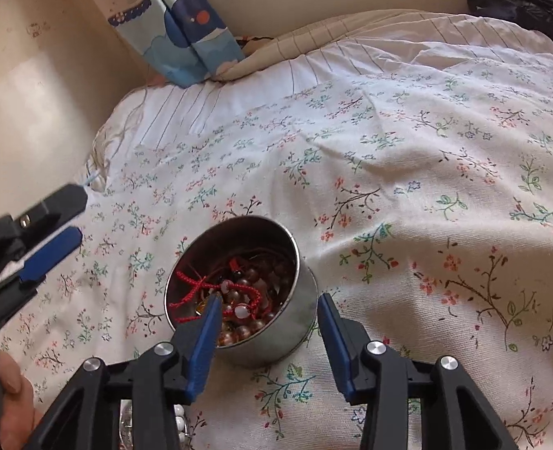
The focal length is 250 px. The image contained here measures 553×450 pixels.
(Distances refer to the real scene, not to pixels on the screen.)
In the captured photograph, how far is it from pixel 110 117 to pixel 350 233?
2.923 feet

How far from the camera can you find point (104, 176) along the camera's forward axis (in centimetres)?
55.8

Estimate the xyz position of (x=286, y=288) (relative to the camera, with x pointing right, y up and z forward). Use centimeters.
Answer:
(0.6, -4.1, 16.0)

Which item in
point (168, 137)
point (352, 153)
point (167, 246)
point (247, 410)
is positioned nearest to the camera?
point (247, 410)

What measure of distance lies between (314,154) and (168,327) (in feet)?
0.684

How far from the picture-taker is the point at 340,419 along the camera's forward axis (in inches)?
3.90

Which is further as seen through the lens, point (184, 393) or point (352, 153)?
point (352, 153)

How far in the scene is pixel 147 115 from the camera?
625 mm

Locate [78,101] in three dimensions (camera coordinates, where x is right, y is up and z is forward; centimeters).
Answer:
(-77.0, 50.4, 67.2)

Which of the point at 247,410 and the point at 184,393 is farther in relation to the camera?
the point at 247,410

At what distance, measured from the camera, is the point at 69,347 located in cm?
21.7

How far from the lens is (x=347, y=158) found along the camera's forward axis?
20.3 cm

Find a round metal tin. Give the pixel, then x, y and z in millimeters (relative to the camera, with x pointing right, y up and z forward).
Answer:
[269,325], at (-4, -51, 120)

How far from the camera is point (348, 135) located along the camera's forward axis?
243 mm

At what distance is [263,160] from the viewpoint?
28.5 cm

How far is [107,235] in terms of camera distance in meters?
0.338

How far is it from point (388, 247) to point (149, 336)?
0.204 meters

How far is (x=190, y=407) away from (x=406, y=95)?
38.7cm
